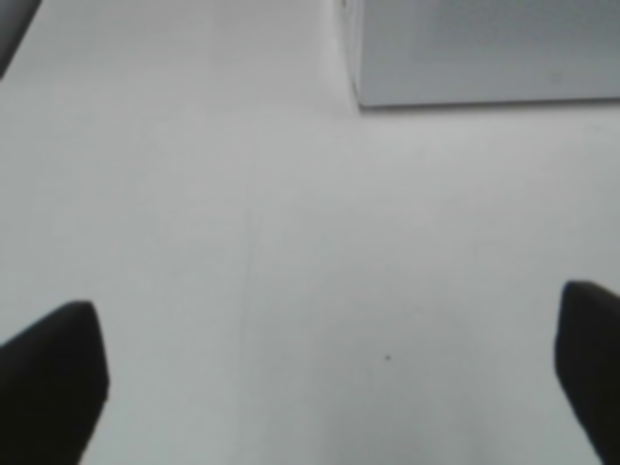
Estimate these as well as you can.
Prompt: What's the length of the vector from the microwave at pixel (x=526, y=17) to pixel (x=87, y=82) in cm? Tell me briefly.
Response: Just about 41.2 cm.

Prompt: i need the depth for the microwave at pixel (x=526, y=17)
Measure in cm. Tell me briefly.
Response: 45.7 cm or so.

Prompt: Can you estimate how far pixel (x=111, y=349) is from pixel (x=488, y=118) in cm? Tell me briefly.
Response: Around 37.1 cm, point to point.

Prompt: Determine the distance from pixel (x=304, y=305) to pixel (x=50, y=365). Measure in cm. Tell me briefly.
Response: It comes to 31.5 cm.

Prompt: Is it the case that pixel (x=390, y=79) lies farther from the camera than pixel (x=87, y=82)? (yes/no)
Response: no

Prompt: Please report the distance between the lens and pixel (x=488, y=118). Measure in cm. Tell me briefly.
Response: It's roughly 52.7 cm from the lens.

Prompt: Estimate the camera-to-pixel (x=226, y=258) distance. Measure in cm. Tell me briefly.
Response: It's roughly 44.1 cm from the lens.

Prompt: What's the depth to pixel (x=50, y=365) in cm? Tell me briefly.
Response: I'd estimate 10.3 cm.

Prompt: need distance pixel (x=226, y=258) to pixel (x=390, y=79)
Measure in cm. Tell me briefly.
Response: 21.0 cm

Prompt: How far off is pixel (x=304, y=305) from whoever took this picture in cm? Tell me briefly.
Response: Around 41.4 cm.

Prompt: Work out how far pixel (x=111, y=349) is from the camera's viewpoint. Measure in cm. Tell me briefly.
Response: Somewhere near 40.0 cm.

